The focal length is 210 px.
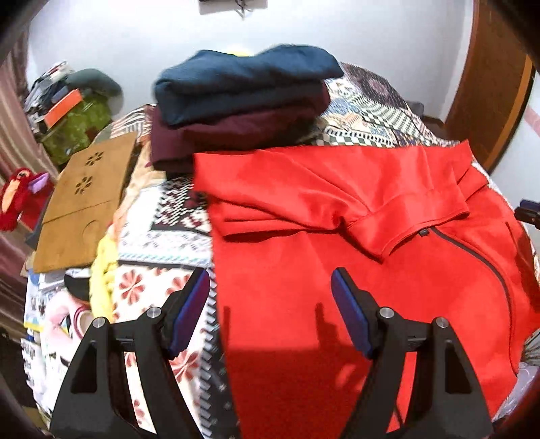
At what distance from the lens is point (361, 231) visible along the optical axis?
0.659ft

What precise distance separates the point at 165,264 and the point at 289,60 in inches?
11.06

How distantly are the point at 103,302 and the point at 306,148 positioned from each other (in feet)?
1.222

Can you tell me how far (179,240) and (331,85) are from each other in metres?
0.573

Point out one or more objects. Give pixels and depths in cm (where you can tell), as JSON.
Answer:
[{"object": "brown board", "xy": [81, 203]}, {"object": "large red garment", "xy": [354, 270], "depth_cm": 18.6}]

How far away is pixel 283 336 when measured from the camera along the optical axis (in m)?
0.152

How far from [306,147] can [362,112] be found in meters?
0.222

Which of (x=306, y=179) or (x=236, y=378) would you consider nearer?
(x=236, y=378)

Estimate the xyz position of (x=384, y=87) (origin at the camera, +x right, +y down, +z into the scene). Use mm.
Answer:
(434, -495, 580)

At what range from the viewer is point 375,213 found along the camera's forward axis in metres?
0.215

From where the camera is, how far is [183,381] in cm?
13.5

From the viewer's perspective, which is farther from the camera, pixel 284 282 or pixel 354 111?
pixel 354 111

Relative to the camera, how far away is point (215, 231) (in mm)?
234

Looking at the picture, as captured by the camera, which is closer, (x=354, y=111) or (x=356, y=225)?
(x=356, y=225)

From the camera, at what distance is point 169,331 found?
6.4 cm

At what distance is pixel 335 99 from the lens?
1.364ft

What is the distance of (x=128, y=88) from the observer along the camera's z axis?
987 mm

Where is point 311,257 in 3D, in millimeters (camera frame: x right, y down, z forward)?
(40, 39, 199)
